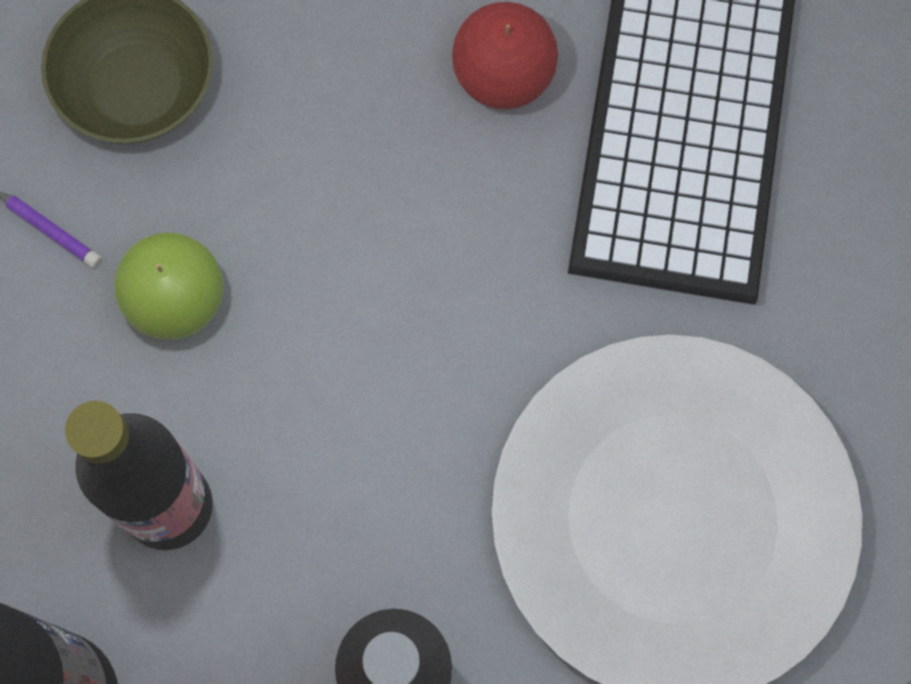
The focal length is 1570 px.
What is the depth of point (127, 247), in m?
1.080
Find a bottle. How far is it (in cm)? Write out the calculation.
Position in the image: (139, 475)
Edge pixels: (99, 509), (172, 436)
Size in the image = √((172 - 99)² + (509 - 436)²) = 103 px
Physical size ≈ 5.8 cm
Distance from the camera = focal length · physical size / size in the image = 1570 · 5.8 / 103 = 88.4 cm
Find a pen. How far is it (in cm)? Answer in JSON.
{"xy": [51, 230], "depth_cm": 107.2}
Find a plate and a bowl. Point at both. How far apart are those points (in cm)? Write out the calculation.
Plate: at (677, 515), depth ≈ 103.1 cm
Bowl: at (126, 67), depth ≈ 111.2 cm
Gap across the image ≈ 48.9 cm
Depth gap = 111.2 - 103.1 = 8.1 cm
Distance = √(gap across the image² + depth gap²) = √(48.9² + 8.1²) = 49.6 cm
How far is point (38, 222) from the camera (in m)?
1.074
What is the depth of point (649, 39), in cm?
110.9
